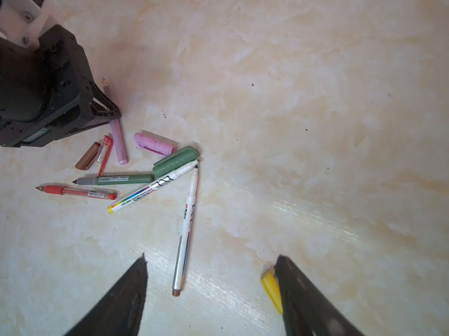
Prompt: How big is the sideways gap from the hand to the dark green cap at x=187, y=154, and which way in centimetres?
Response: Left by 2.5 cm

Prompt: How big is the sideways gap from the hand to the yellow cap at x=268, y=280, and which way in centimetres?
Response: Right by 5.6 cm

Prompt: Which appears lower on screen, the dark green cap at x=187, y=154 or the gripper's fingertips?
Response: The gripper's fingertips

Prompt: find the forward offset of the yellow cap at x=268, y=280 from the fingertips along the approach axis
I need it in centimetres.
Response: 5.0 cm

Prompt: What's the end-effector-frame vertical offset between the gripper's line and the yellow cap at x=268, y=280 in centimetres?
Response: Down by 9.1 cm

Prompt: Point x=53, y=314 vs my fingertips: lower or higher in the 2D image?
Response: Lower

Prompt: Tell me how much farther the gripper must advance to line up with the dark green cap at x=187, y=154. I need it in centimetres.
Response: 13.4 cm

